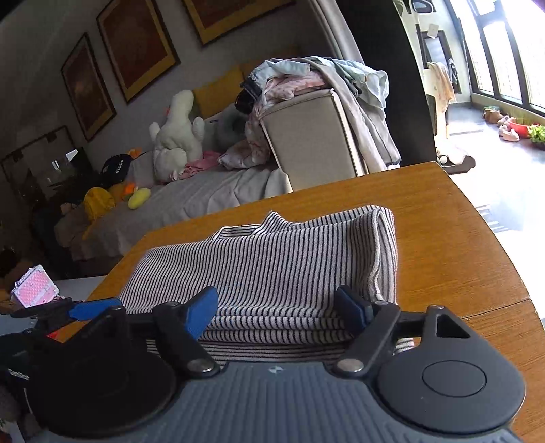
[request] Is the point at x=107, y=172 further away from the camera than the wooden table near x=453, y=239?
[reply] Yes
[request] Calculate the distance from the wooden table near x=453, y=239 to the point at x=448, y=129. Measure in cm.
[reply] About 148.5 cm
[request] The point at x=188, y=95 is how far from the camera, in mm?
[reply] About 1409 mm
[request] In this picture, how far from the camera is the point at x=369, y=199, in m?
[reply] About 0.288 m
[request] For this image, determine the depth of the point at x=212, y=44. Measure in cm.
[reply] About 129.4 cm
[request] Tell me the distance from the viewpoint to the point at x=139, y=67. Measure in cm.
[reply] About 149.6 cm
